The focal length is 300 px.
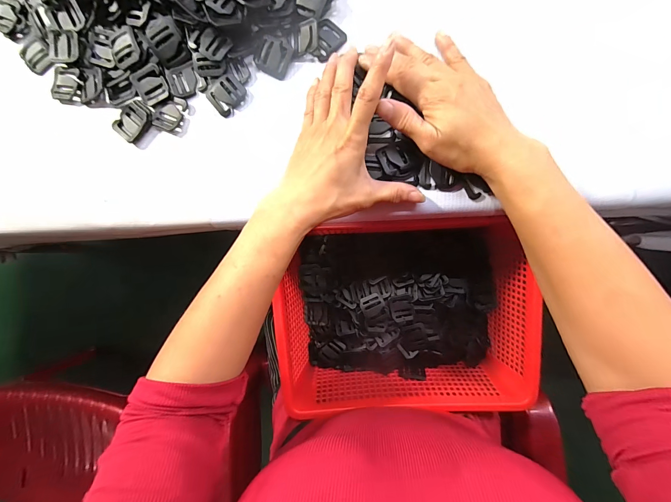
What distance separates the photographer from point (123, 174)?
3.195 feet

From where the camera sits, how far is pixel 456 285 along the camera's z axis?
39.7 centimetres

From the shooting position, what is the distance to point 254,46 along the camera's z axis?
11.51 inches

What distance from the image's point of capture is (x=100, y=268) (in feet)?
3.875

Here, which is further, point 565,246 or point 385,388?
point 385,388

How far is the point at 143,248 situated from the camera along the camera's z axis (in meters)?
1.337

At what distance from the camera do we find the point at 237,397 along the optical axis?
0.280 m

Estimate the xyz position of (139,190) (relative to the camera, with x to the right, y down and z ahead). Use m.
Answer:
(-0.655, -0.202, 1.014)

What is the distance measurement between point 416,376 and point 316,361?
13.9 cm

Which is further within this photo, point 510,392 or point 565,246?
point 510,392

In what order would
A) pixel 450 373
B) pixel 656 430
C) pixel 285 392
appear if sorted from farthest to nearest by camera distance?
1. pixel 450 373
2. pixel 285 392
3. pixel 656 430

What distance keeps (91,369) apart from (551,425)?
4.827ft

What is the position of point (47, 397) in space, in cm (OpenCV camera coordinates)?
(-68.0, 34.5, 71.6)

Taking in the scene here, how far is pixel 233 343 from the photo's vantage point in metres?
0.261

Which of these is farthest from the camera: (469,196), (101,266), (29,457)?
(101,266)

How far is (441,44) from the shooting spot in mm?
280

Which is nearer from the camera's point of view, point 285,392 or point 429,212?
point 429,212

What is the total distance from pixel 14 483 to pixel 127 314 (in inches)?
24.61

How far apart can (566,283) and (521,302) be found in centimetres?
14.2

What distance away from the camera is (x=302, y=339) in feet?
1.366

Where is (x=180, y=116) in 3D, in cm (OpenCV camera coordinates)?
(-15.5, -13.5, 30.4)

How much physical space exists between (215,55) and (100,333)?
1.319 m

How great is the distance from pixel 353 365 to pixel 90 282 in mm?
1206
